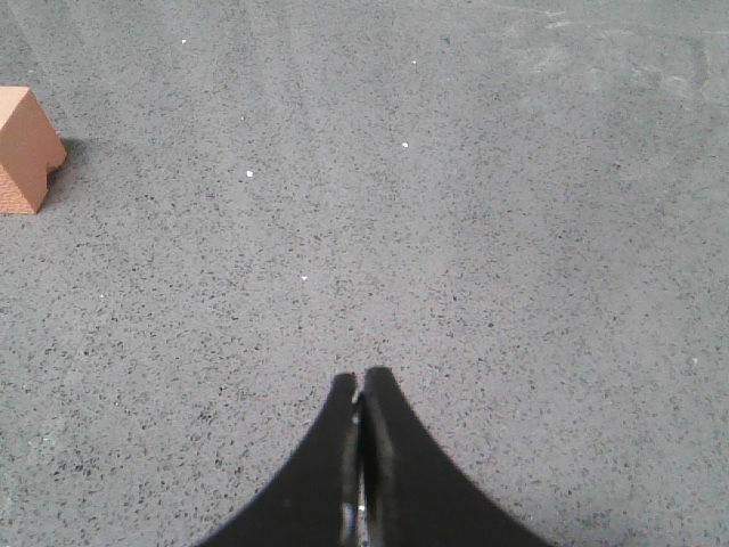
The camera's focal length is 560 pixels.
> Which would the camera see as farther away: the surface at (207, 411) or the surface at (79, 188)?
The surface at (79, 188).
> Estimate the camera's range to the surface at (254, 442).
Around 291 mm.
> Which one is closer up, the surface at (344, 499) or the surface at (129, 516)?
The surface at (344, 499).
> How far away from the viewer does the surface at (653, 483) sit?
Around 279 mm.
